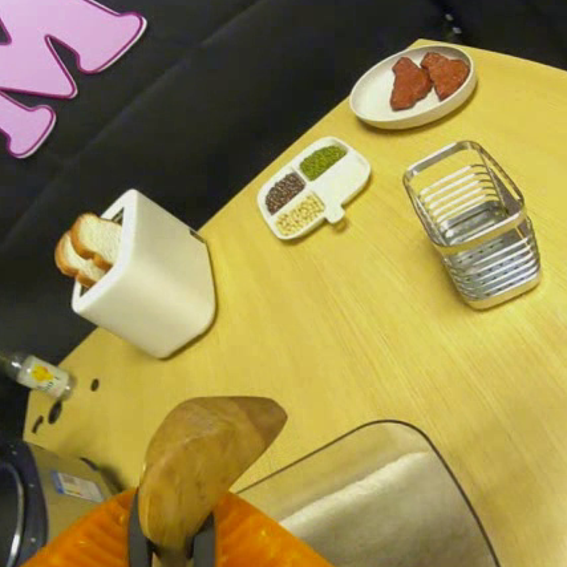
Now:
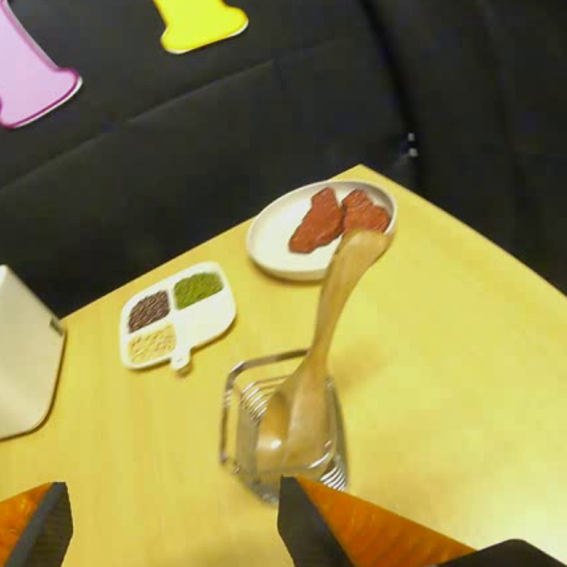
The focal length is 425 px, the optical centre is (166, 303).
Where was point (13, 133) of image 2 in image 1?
[98, 78]
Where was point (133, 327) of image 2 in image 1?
[274, 209]
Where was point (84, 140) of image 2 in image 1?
[166, 69]
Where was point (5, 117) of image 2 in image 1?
[86, 65]
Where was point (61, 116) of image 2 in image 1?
[137, 53]
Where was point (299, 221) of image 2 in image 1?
[391, 86]
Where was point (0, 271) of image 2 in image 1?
[131, 194]
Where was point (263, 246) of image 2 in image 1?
[369, 110]
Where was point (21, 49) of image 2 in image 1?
[79, 5]
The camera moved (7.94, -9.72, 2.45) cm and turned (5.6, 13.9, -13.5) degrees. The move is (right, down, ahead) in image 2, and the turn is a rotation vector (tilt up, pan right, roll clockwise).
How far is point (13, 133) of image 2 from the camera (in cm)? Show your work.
In image 1: (98, 78)
Lens distortion: too large to triangulate
Estimated depth ≈ 62.2 cm
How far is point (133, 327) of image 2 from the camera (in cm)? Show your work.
In image 1: (274, 209)
Lens distortion: too large to triangulate
Estimated depth ≈ 56.4 cm
